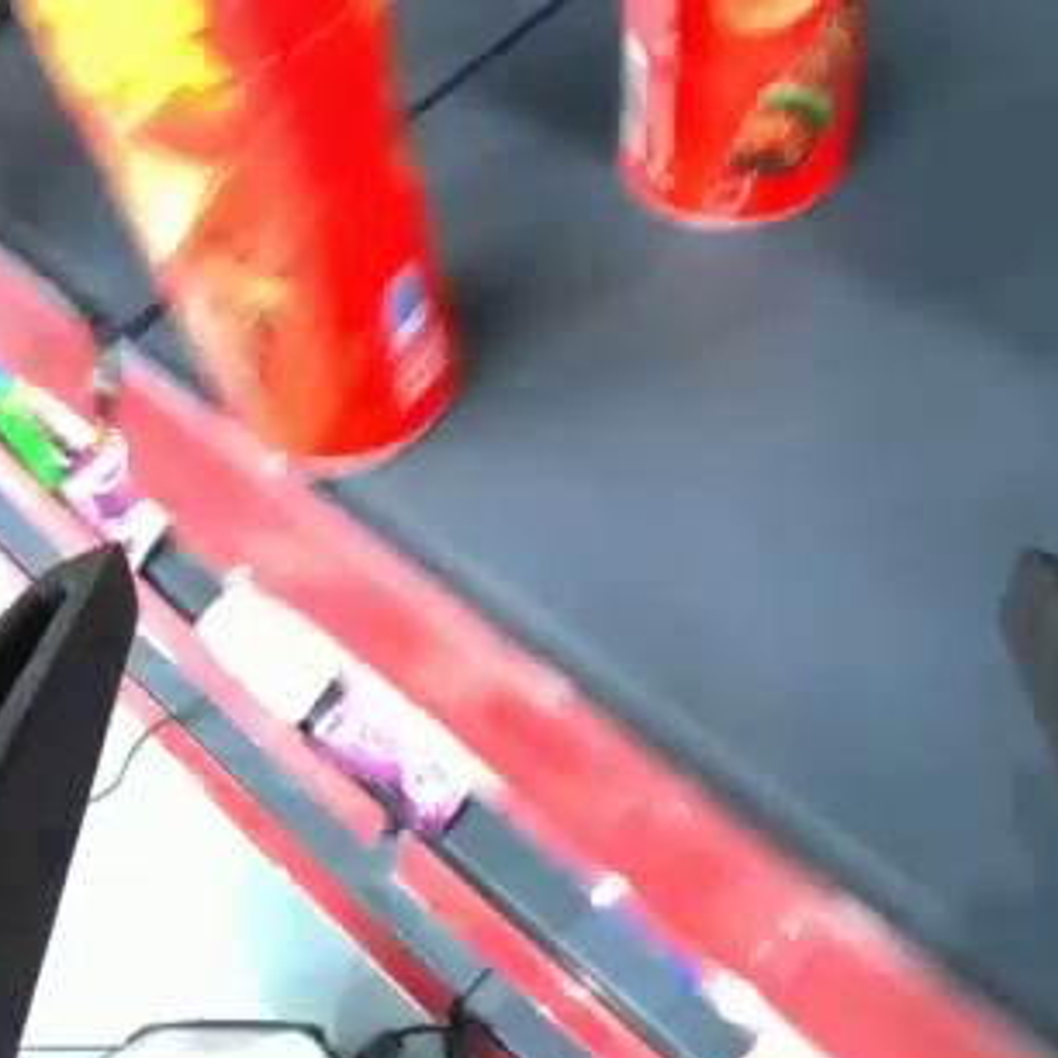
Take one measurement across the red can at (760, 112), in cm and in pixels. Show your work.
Actual span ≈ 6.2 cm
Opposite edges: (624, 112), (855, 112)
Span in pixels = 855 - 624 = 231 px
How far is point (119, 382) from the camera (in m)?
0.345
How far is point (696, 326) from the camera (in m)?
0.313
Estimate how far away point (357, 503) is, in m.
0.296
